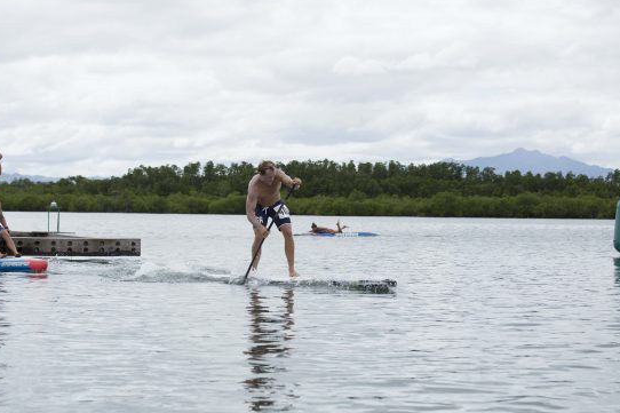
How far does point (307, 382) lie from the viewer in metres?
9.10

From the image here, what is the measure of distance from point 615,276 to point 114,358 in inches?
768

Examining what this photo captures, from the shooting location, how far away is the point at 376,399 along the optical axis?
8426 mm

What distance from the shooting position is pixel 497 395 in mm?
8678

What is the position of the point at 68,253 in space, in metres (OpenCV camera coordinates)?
(-6.96, 1.35, 29.37)

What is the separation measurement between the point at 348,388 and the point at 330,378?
497 millimetres

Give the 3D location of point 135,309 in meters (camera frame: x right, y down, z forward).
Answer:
(-2.61, 1.54, 15.27)

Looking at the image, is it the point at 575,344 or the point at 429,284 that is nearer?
the point at 575,344

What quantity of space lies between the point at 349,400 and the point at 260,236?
36.2 feet

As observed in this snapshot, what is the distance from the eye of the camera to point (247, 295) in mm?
17924

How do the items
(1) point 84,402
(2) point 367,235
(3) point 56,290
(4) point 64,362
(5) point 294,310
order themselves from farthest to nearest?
(2) point 367,235 > (3) point 56,290 > (5) point 294,310 > (4) point 64,362 > (1) point 84,402

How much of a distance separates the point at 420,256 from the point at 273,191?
2067 centimetres

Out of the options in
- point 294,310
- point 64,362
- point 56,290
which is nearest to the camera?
point 64,362

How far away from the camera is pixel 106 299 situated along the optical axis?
1692cm

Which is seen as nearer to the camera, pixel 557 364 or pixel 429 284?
pixel 557 364

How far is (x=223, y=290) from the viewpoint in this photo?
1923cm

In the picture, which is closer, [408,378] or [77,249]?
[408,378]

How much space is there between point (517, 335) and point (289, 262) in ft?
24.5

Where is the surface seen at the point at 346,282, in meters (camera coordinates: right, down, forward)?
(0.68, 1.43, 19.47)

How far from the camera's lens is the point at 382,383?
9154 millimetres

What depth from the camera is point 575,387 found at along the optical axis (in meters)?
9.12

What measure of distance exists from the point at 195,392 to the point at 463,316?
7585mm

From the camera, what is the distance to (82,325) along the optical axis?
13111 millimetres
